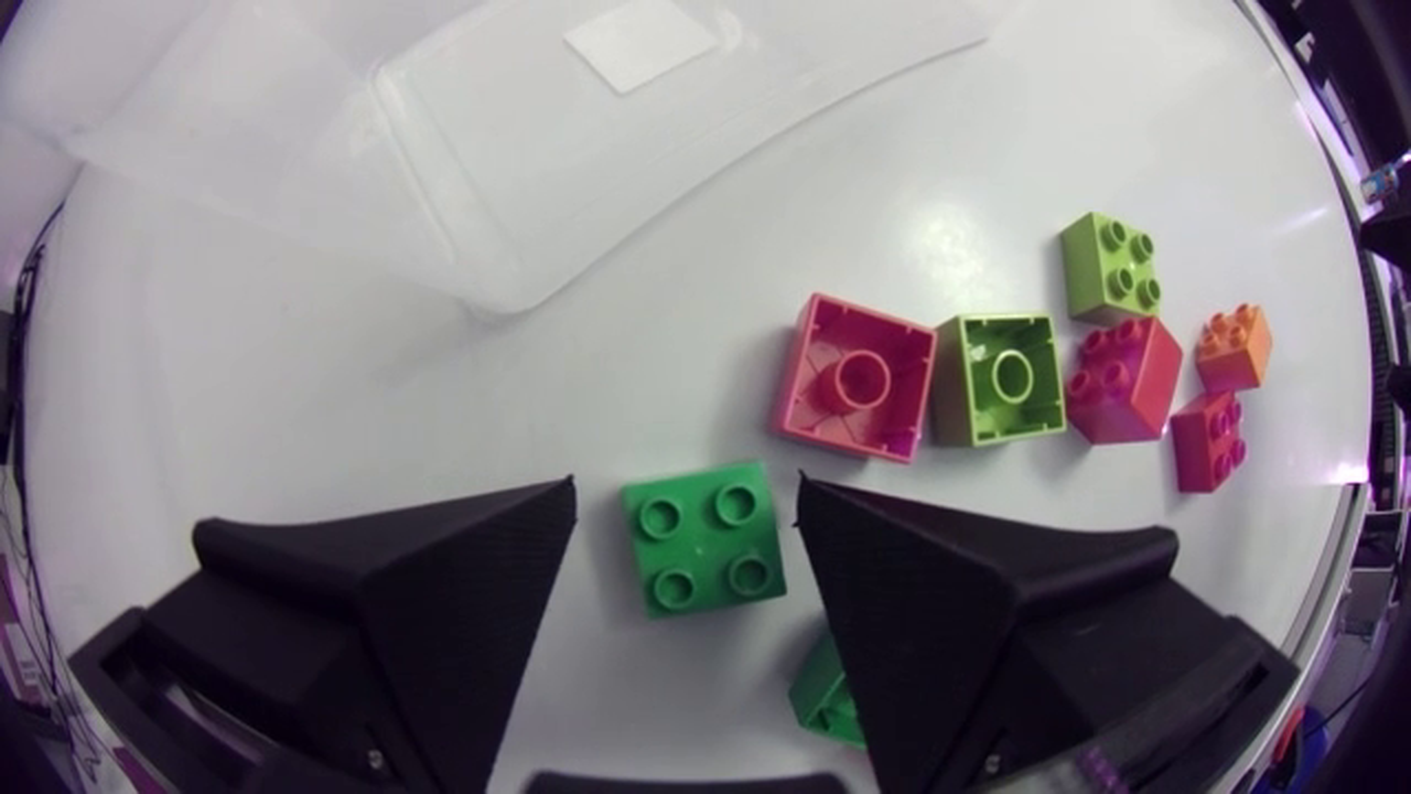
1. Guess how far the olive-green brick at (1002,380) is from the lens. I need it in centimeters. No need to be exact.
around 11 centimeters
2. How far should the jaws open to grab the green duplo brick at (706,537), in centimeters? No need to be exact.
around 3 centimeters
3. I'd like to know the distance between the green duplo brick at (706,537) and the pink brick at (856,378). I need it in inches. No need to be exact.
around 2 inches
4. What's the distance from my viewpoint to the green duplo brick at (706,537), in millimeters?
around 103 millimeters
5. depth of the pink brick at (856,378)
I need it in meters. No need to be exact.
around 0.11 meters
